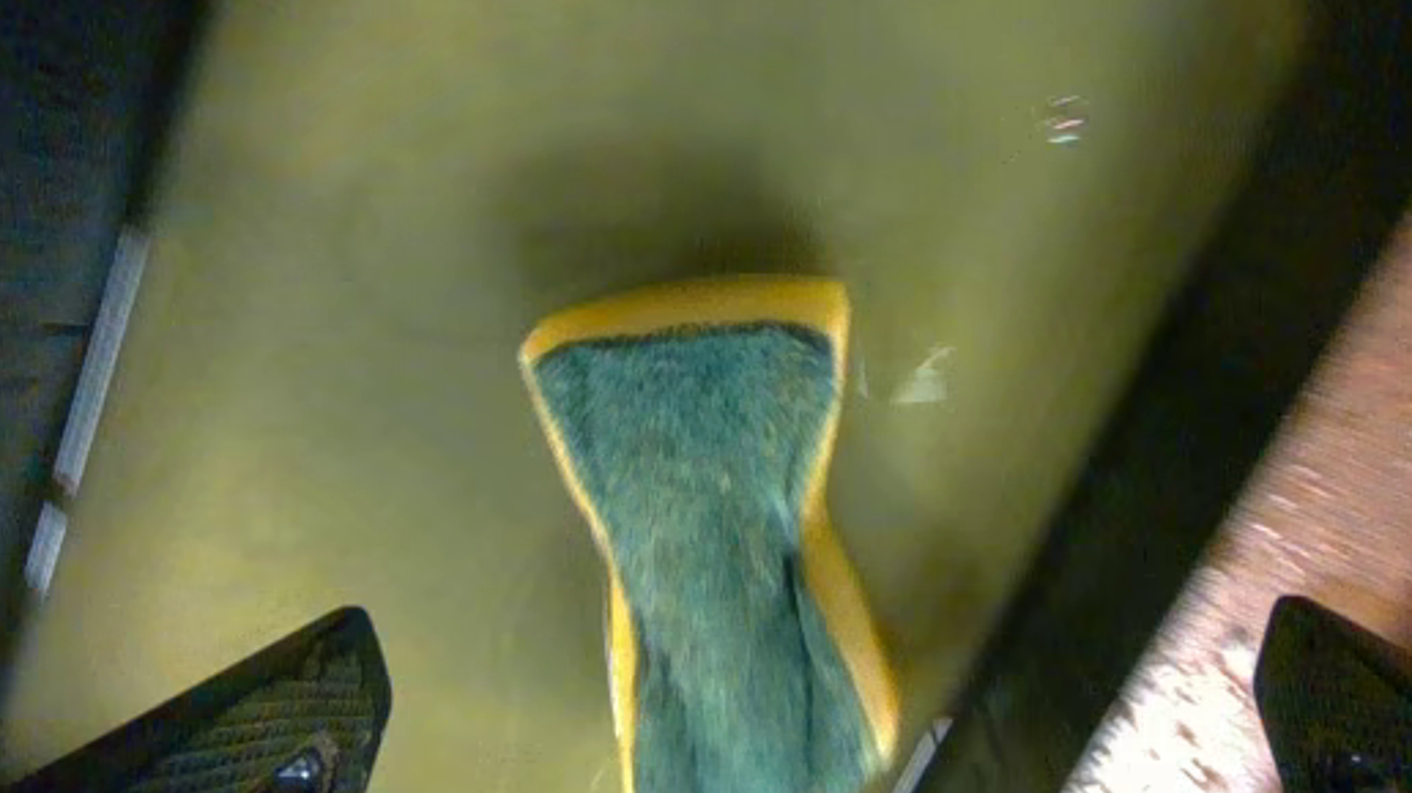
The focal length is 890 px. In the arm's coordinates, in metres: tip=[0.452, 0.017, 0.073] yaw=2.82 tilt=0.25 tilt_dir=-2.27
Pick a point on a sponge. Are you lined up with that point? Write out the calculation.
Sponge: at (682, 375)
Where the gripper would land: (793, 474)
Gap right in the picture: about -0.017 m
Gap up in the picture: about 0.017 m
Picture right, in the arm's axes = (cos(yaw), sin(yaw)) = (cos(2.82), sin(2.82)) = (-0.949, 0.316)
Picture up, in the arm's axes = (-sin(yaw), cos(yaw)) = (-0.316, -0.949)
Move = gap right * picture right + gap up * picture up = -0.017 * (-0.949, 0.316) + 0.017 * (-0.316, -0.949) = (0.011, -0.022) m
New position = tip + move = (0.452, 0.017) + (0.011, -0.022) = (0.463, -0.005) m
Distance to move = sqrt(0.011^2 + (-0.022)^2) = 0.025 m
Lined up (within 0.02 m)? 0.025 >= 0.02, so no
